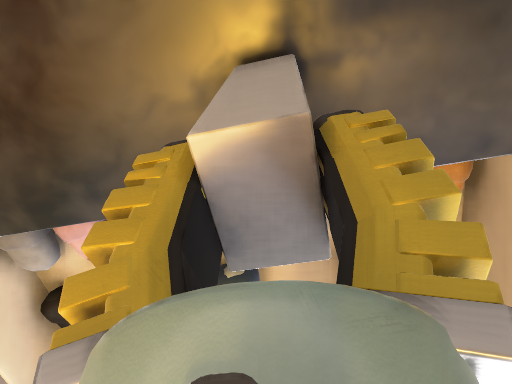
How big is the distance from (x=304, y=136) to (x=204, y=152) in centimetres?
2.8

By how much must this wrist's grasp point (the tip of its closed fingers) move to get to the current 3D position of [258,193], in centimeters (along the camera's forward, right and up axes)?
(-1.6, -0.3, -0.4)

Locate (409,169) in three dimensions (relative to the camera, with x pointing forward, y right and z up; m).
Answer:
(0.086, 0.038, 0.006)

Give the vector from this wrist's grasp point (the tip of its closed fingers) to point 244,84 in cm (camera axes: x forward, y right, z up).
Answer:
(2.5, -0.8, 4.1)

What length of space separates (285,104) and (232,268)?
56 millimetres

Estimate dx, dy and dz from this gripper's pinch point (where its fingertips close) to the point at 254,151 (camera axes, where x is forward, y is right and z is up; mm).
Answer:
(-22, -4, 8)

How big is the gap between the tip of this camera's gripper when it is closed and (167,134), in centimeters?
12.9

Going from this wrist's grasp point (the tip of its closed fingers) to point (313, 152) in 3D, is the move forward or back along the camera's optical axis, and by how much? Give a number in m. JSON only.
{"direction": "back", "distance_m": 0.023}

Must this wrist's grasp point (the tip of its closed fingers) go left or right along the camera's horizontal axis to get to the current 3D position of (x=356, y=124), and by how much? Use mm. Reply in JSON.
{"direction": "right", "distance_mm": 26}

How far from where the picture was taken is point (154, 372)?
0.04 metres

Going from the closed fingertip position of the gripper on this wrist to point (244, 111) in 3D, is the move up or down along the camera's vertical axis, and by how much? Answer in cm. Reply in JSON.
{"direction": "up", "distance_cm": 2.1}

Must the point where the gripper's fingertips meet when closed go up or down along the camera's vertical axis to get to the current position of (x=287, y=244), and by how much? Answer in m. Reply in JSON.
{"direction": "down", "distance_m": 0.020}

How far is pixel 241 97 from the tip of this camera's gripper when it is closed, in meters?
0.03

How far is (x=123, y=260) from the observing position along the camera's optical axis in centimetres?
7.9

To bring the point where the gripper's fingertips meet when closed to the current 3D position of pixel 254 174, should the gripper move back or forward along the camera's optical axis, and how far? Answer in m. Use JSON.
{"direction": "back", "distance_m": 0.019}

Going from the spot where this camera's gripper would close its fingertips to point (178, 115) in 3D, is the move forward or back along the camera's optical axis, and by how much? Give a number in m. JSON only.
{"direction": "forward", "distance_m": 0.102}

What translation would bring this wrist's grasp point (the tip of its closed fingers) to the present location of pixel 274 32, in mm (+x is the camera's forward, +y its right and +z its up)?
(77, 7, 86)

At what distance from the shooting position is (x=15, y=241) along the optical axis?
43.6 centimetres

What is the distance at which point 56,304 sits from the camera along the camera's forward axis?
1.610 ft

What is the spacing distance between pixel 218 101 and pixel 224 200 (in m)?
0.04
